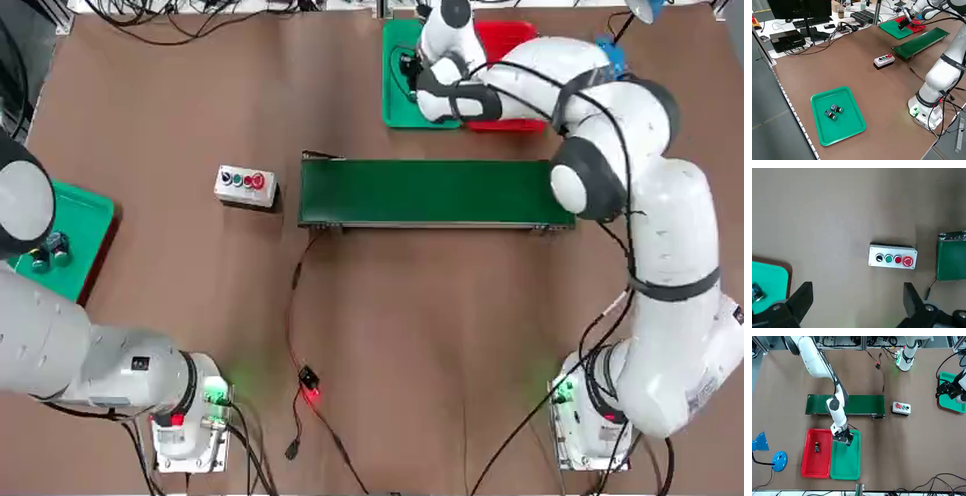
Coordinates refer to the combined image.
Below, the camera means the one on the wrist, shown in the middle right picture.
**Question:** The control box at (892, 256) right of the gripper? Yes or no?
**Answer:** Yes.

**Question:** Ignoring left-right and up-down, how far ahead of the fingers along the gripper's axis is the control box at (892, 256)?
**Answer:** Approximately 0.389 metres.

